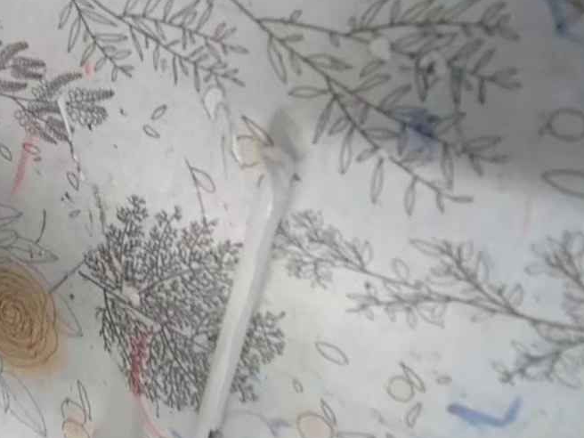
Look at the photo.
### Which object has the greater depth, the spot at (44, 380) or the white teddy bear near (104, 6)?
This image doesn't seem to have a white teddy bear in it.

### how far away is the spot at (107, 398) from the camera in this shot
In centimeters, please.
In this image, the depth of the spot at (107, 398) is roughly 19.0 cm.

### Find the loose straw and give the pixel.
(245, 310)

